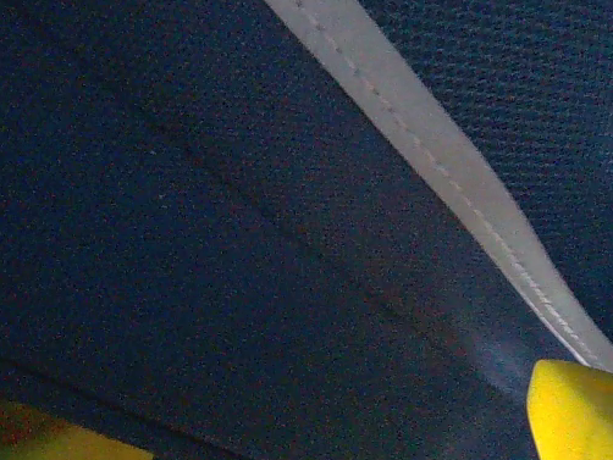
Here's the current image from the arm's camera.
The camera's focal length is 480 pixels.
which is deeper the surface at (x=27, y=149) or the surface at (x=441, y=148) surface at (x=441, y=148)
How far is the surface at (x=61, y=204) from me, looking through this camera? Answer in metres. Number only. 0.066
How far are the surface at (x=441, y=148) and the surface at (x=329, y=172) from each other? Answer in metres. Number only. 0.022
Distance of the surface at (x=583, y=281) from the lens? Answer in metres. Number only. 0.111
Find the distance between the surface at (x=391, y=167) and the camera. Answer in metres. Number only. 0.082
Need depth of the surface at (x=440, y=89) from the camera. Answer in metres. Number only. 0.079
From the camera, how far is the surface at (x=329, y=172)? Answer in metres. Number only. 0.078
